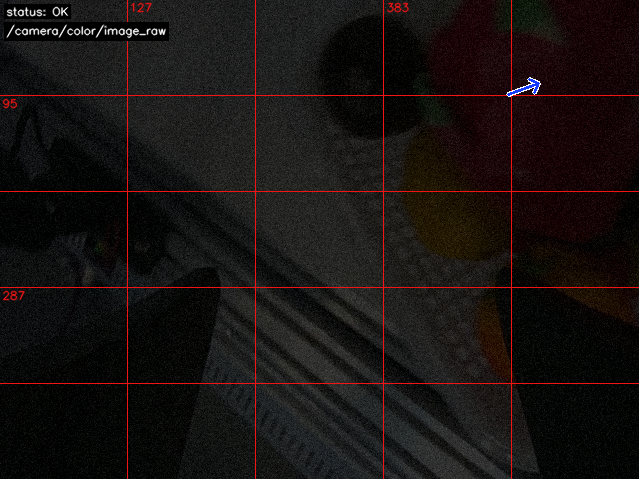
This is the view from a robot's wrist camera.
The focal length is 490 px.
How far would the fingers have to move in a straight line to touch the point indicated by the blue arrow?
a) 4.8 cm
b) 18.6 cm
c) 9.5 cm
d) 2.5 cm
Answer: c
